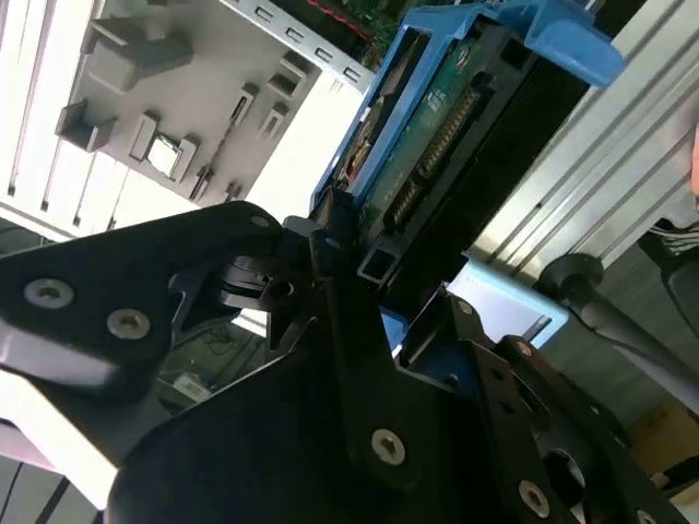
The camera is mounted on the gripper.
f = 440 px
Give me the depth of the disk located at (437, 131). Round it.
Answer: 11 cm
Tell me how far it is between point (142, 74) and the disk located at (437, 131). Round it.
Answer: 31 cm
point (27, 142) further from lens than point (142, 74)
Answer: yes
